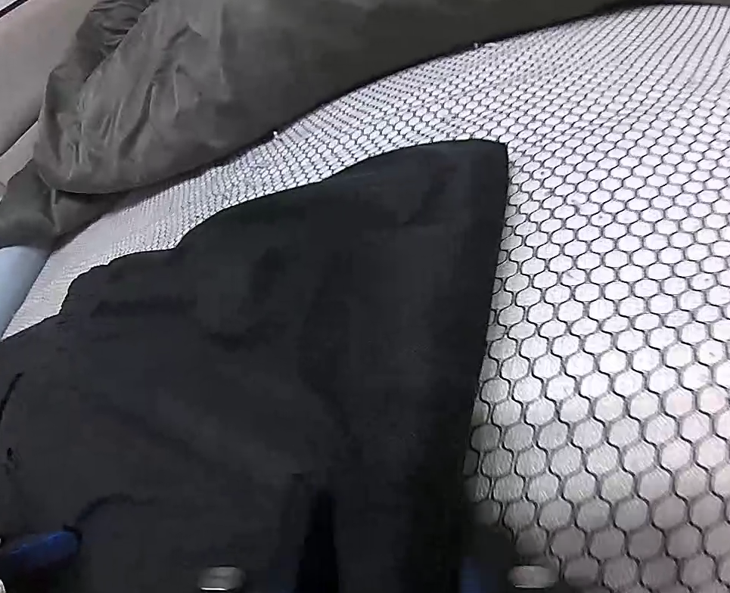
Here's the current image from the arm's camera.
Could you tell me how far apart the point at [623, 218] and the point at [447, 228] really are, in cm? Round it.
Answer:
7 cm
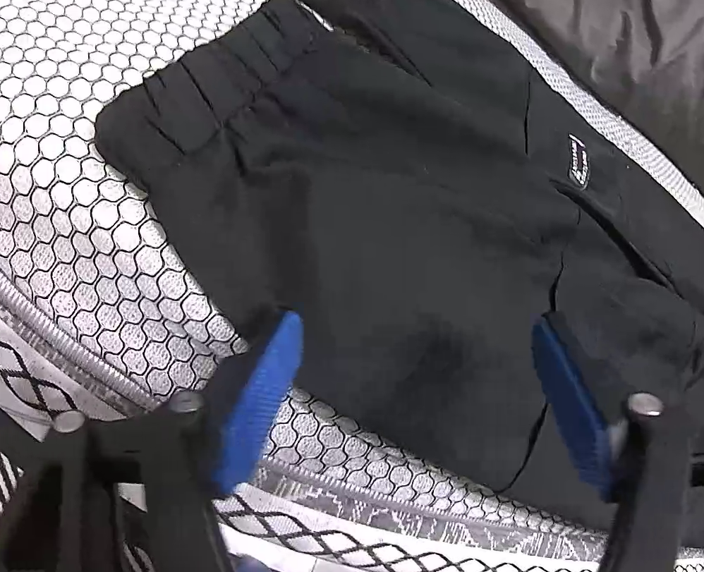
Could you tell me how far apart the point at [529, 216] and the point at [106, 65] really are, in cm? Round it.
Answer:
22 cm
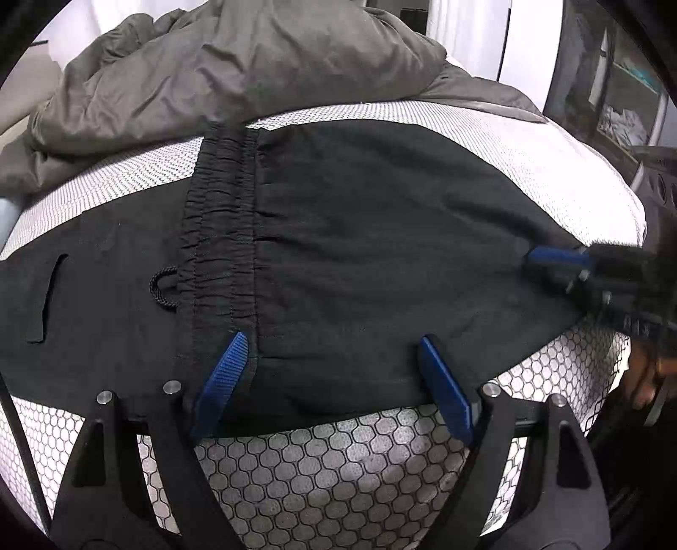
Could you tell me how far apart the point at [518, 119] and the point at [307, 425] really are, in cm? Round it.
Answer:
88 cm
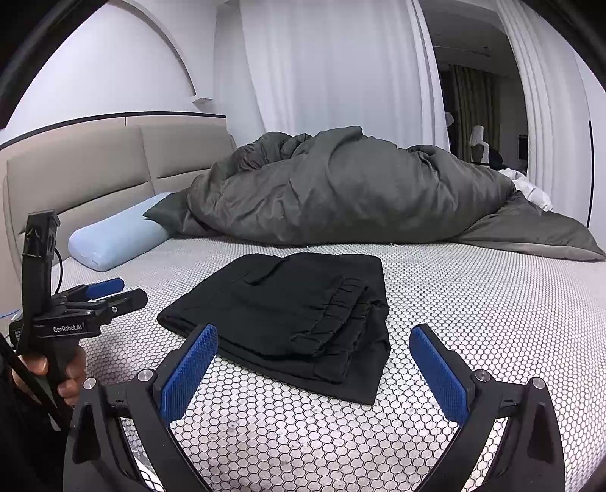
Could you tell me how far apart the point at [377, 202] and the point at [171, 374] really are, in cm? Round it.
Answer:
58 cm
